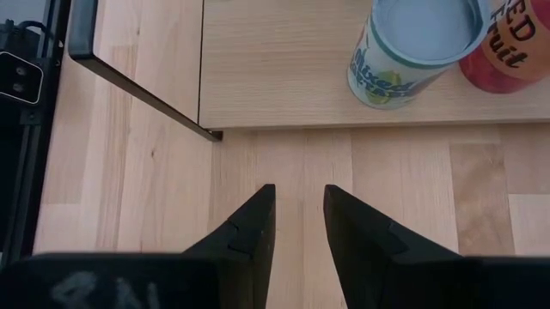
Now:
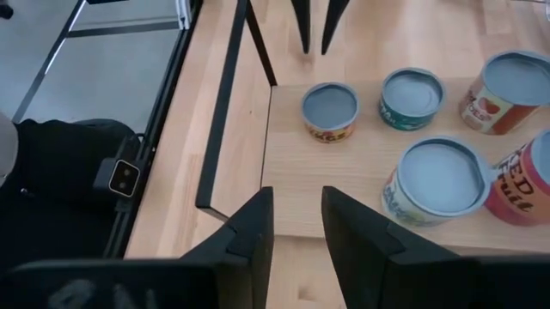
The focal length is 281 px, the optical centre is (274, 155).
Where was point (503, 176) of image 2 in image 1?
[495, 26]
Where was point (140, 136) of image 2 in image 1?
[36, 26]
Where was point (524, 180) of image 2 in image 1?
[526, 20]
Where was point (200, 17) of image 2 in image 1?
out of view
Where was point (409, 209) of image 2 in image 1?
[384, 68]
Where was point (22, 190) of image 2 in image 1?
out of view
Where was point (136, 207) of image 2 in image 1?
[49, 118]
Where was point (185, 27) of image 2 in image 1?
out of view
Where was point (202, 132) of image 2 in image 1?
[122, 18]
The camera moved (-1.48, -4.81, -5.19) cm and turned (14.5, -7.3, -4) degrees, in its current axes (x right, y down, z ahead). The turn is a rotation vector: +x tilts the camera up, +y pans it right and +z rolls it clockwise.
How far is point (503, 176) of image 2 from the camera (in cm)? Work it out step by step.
Match in image 1: (495, 26)
Lens distortion: small
Corrected for the turn = (495, 26) rotated by (-14.5, 7.3, 4) degrees = (545, 112)
Parallax in y = 112 - 176 = -64 px
Pixels from centre = 112 - 155 = -43 px
Depth = (focal length * move down - pixels from centre * move ahead) / parallax = (281 * (-4.81) - (-43) * (-5.19)) / (-64) = (-1351.61 - 223.17) / (-64) = -1574.78 / (-64) = 24.6 cm
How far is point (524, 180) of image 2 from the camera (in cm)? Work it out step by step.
Match in image 1: (526, 20)
Lens distortion: small
Corrected for the turn = (526, 20) rotated by (-14.5, 7.3, 4) degrees = (581, 107)
Parallax in y = 107 - 180 = -73 px
Pixels from centre = 107 - 155 = -48 px
Depth = (focal length * move down - pixels from centre * move ahead) / parallax = (281 * (-4.81) - (-48) * (-5.19)) / (-73) = (-1351.61 - 249.12) / (-73) = -1600.73 / (-73) = 21.9 cm
